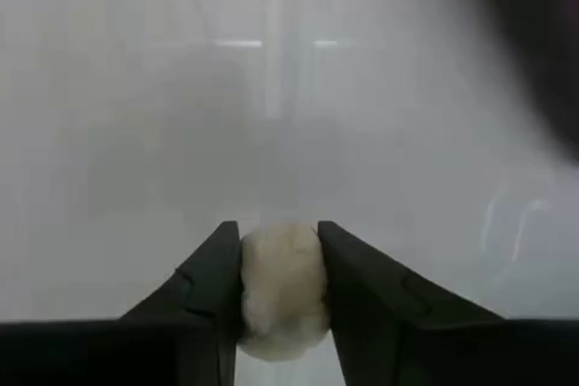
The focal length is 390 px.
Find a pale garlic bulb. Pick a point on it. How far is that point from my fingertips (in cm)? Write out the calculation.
Where the fingertips would meet: at (279, 237), depth ~ 10.9 cm
Pale garlic bulb: at (279, 296), depth ~ 8.5 cm
Forward = object depth - fingertip depth = 8.5 - 10.9 = -2.4 cm
Right of the fingertips ~ -0.2 cm
Down from the fingertips ~ 0.9 cm
Total distance = sqrt(forward**2 + right**2 + down**2) = sqrt((-2.4)**2 + (-0.2)**2 + 0.9**2) = 2.6 cm
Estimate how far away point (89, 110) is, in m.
0.141
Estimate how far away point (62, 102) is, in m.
0.139
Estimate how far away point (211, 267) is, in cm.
7.6
